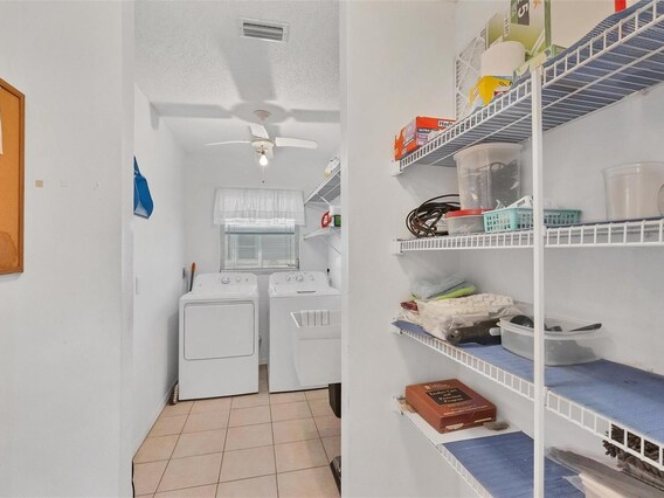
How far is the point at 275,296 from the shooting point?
10.9 ft

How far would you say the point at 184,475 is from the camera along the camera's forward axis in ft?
6.73

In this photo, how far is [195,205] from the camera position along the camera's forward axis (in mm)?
3927

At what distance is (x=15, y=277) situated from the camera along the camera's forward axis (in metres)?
1.08

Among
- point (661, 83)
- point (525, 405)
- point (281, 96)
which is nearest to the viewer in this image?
point (661, 83)

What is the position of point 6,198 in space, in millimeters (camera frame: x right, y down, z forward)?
(-992, -155, 1038)

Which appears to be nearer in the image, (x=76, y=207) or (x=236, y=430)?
(x=76, y=207)

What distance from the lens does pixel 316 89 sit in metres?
2.39

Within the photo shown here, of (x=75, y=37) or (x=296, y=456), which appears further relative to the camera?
(x=296, y=456)

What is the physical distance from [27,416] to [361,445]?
1.16 meters

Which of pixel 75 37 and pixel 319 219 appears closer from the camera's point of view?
pixel 75 37

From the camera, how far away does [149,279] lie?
2.58 m

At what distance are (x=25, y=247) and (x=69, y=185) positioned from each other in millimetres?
240

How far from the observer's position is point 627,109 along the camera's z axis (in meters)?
0.77

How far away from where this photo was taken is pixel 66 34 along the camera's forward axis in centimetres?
113

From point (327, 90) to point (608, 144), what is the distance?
1.96 m

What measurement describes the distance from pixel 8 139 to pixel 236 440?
2.23 meters

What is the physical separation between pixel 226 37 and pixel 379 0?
0.93 meters

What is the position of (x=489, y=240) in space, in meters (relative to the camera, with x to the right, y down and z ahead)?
(0.39, -0.02, 0.80)

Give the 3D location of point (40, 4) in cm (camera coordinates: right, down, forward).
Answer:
(-96, -80, 111)

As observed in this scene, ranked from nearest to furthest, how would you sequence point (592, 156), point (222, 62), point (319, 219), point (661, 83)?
point (661, 83) → point (592, 156) → point (222, 62) → point (319, 219)

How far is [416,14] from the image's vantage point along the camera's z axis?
1.37 m

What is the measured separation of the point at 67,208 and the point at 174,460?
187 cm
